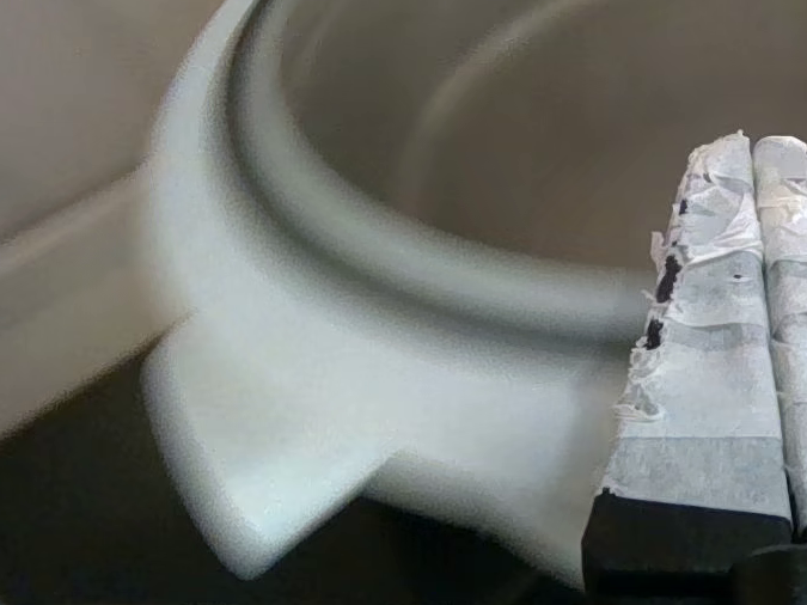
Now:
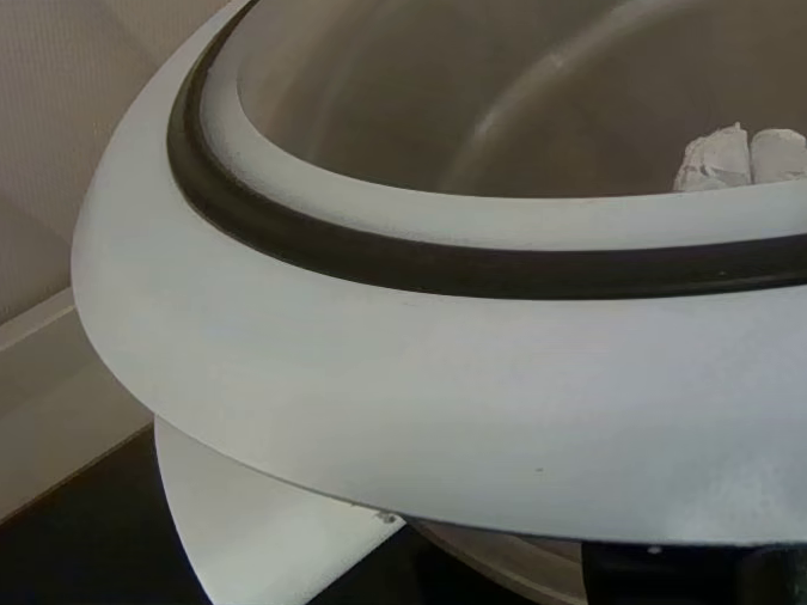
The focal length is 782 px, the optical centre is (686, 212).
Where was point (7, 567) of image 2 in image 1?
[8, 486]
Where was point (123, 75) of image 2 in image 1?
[94, 32]
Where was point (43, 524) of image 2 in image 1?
[38, 449]
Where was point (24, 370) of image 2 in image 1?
[5, 310]
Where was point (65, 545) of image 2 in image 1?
[62, 467]
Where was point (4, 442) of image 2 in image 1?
out of view
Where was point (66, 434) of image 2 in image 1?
[51, 369]
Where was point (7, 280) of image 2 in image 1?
out of view
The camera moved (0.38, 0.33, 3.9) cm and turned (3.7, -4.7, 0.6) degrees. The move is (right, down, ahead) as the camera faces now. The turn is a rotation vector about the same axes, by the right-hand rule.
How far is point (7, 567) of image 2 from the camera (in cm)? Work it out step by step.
Same point in image 1: (8, 486)
Lens distortion: small
With the camera's turn undone = (8, 486) rotated by (-3.7, 4.7, -0.6) degrees = (102, 531)
Shift in x = 102 - 7 = 95 px
Pixels from centre = 102 - 686 = -584 px
Depth = (focal length * move right - pixels from centre * move ahead) / shift = (782 * 0.38 - (-584) * 3.9) / 95 = (297.16 - (-2277.6)) / 95 = 2574.76 / 95 = 27.1 cm
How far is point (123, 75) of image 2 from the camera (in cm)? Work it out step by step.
Same point in image 1: (94, 32)
Lens distortion: small
With the camera's turn undone = (94, 32) rotated by (-3.7, 4.7, -0.6) degrees = (194, 98)
Shift in x = 194 - 123 = 71 px
Pixels from centre = 194 - 686 = -492 px
Depth = (focal length * move right - pixels from centre * move ahead) / shift = (782 * 0.38 - (-492) * 3.9) / 71 = (297.16 - (-1918.8)) / 71 = 2215.96 / 71 = 31.2 cm
